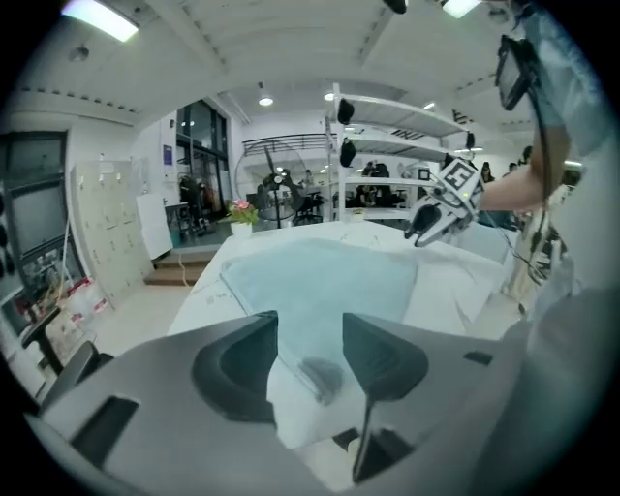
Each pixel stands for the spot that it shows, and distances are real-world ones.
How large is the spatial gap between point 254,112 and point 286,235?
7970 mm

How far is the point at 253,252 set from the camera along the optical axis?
17.04 inches

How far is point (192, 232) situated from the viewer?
2.88 meters

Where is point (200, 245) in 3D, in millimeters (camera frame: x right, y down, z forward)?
(-1826, 27, 2116)

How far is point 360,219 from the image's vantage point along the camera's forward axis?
720 millimetres

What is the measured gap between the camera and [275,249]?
1.433ft

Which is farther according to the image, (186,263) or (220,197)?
(220,197)

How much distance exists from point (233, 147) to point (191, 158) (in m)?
2.77

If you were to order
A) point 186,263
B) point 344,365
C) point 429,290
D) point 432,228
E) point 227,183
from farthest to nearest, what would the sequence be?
point 227,183 > point 186,263 > point 432,228 > point 429,290 > point 344,365

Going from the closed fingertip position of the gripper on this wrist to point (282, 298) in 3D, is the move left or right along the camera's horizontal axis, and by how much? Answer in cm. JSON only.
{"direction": "left", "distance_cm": 5.1}

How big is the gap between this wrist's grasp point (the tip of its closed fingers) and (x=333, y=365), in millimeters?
70

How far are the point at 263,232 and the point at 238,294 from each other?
44.3 centimetres

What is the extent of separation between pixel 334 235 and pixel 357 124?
2051mm

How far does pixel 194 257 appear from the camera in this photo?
6.110ft

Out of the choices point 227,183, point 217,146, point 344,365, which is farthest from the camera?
point 227,183

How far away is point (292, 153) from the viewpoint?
1360 mm

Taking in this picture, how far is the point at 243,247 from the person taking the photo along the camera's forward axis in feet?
1.57

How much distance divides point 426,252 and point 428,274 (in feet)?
0.43

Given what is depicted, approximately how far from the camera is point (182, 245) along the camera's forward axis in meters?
2.17

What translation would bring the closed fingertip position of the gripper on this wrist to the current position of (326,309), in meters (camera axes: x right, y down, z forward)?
(0.017, 0.039, 0.086)

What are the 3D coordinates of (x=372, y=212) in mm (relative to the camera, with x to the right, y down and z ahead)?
(748, -373, 1635)

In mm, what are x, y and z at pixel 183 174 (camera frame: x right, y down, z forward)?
(-3051, -1683, 2702)

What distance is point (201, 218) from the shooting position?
3.30m

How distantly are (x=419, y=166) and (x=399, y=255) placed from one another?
6.033 feet

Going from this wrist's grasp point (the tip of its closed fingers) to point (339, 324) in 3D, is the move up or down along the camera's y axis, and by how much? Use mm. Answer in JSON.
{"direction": "down", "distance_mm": 48}

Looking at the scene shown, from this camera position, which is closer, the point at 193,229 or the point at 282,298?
the point at 282,298

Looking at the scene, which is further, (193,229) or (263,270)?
(193,229)
